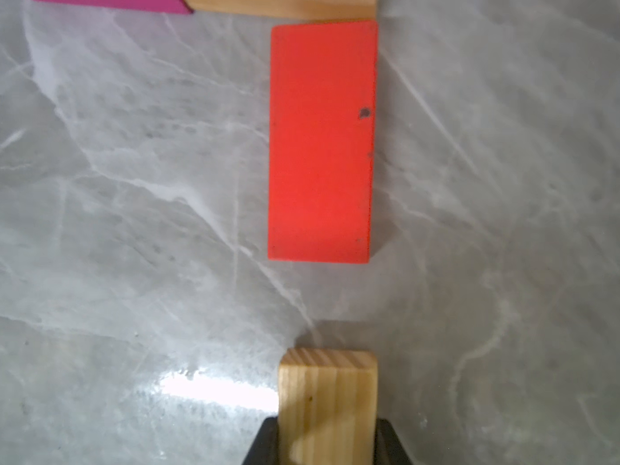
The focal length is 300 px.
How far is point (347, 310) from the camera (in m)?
0.10
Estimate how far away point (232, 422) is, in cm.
10.9
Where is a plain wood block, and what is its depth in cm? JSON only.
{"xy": [327, 380], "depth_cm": 8.7}
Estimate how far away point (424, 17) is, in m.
0.09
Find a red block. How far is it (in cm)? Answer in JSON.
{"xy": [324, 56], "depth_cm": 8.1}
